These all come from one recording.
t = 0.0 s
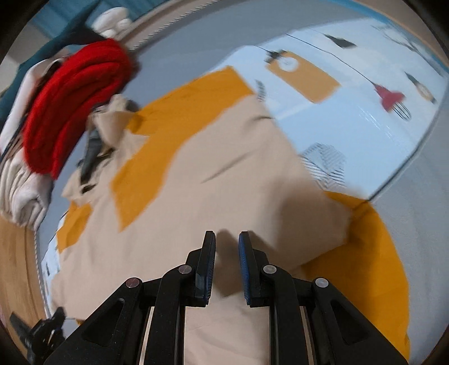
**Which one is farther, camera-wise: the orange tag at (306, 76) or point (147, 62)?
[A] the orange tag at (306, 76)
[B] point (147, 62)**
B

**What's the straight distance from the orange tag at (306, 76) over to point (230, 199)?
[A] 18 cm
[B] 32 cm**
A

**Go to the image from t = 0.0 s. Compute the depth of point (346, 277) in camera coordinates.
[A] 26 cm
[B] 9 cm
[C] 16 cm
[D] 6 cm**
B

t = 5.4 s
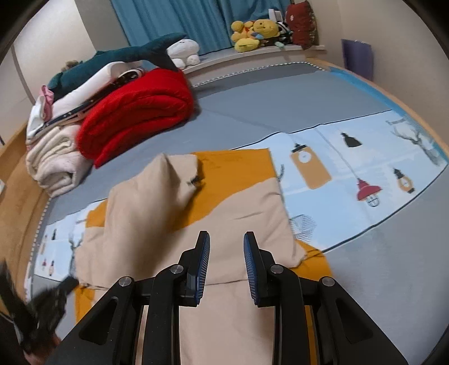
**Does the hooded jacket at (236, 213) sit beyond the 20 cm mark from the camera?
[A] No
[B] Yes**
B

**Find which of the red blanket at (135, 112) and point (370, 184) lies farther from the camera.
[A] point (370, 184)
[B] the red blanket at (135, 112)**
B

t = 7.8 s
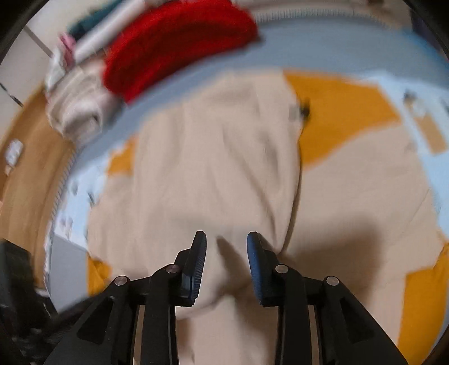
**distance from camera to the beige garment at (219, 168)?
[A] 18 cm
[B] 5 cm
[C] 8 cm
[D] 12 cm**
A

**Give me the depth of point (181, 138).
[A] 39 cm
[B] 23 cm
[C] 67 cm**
B

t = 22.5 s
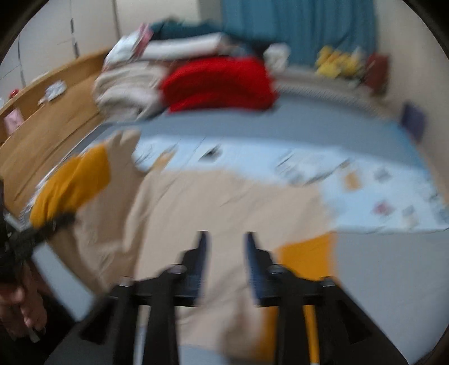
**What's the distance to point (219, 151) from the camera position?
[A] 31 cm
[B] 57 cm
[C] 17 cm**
B

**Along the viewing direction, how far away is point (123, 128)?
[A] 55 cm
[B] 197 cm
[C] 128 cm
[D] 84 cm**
D

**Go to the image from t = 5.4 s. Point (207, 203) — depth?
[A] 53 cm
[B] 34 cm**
B

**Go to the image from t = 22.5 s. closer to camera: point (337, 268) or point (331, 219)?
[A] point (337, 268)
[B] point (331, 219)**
A

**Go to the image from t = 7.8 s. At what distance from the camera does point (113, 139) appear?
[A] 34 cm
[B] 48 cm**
B

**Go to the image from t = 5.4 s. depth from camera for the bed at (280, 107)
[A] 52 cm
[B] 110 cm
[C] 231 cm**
A

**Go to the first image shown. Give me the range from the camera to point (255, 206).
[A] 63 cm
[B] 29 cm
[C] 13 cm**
C

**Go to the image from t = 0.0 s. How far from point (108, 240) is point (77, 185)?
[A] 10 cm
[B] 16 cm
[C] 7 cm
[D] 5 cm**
B

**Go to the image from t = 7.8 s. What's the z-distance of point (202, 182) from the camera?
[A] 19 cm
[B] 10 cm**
A

